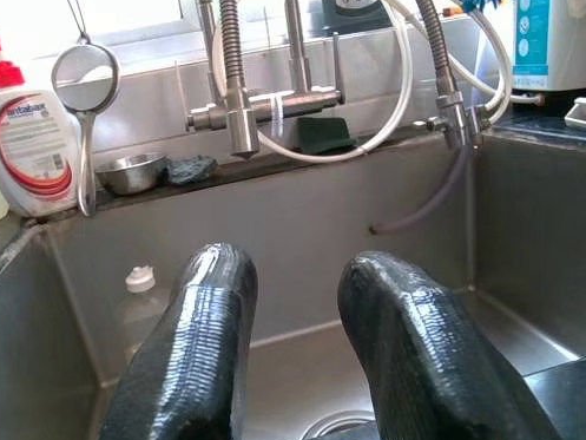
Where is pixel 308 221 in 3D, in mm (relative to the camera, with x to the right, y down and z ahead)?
(19, 2, 580)

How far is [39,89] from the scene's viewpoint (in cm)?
48.3

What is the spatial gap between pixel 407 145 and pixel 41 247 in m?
0.435

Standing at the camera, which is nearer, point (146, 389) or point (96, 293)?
point (146, 389)

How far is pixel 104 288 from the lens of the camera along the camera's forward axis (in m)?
0.536

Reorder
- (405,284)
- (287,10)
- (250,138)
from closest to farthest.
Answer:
(405,284)
(250,138)
(287,10)

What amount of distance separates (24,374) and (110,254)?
183 millimetres

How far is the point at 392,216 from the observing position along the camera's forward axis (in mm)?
609

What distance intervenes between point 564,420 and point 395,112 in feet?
1.618

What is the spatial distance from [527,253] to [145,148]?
463 millimetres

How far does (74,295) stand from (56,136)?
180 millimetres

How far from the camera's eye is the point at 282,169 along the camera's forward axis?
1.818 feet

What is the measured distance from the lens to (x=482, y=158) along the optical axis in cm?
58.4

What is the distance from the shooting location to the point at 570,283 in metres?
0.489

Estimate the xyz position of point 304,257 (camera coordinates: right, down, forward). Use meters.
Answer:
(0.015, 0.048, 0.593)

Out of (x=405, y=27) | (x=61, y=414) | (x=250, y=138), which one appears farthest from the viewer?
(x=405, y=27)

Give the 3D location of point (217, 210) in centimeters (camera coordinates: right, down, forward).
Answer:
(-8.7, -1.1, 54.5)

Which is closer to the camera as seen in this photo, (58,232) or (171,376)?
(171,376)

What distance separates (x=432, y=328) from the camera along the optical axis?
0.068 meters

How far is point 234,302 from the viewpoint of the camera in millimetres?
73

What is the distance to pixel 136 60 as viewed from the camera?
0.609 metres

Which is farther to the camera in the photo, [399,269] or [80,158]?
[80,158]

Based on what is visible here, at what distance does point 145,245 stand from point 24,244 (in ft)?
0.429
